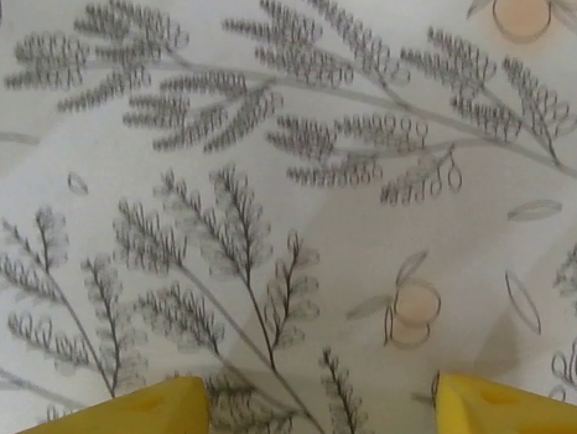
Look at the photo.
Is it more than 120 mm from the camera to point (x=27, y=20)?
no
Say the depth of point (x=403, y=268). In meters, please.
0.094 m
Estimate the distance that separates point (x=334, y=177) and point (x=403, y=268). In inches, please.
0.9 in
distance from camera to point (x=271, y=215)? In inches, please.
3.7 in
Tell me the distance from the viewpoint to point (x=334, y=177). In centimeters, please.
9.3 cm
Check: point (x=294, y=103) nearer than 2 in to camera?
no
